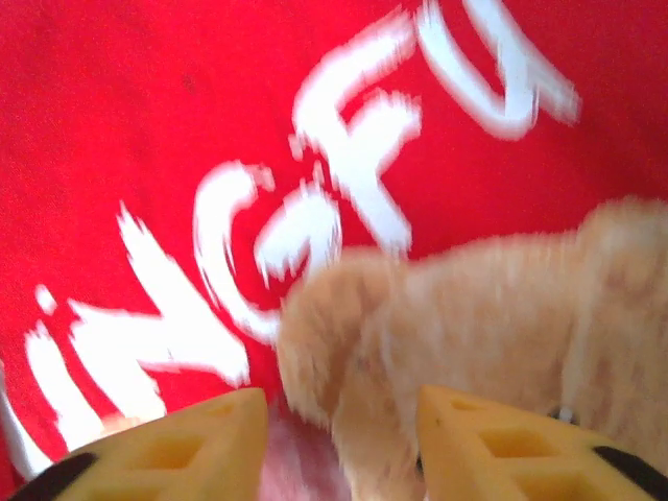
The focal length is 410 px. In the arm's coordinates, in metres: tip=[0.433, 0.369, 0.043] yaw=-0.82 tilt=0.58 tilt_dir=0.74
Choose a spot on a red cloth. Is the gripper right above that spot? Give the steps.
Red cloth: pixel (142, 239)
Where the gripper would land: (340, 387)
Offset right in the picture ≈ -0.057 m
Offset up in the picture ≈ 0.044 m
Picture right, in the arm's axes = (cos(yaw), sin(yaw)) = (cos(-0.82), sin(-0.82)) = (0.682, -0.731)
Picture up, in the arm's axes = (-sin(yaw), cos(yaw)) = (0.731, 0.682)
Move = offset right × picture right + offset up × picture up = -0.057 × (0.682, -0.731) + 0.044 × (0.731, 0.682) = (-0.007, 0.072) m
Goal = tip + move = (0.433, 0.369) + (-0.007, 0.072) = (0.426, 0.441) m
Distance to move = √((-0.007)² + 0.072²) = 0.072 m
Lined up (within 0.02 m)? 0.072 ≥ 0.02, so no
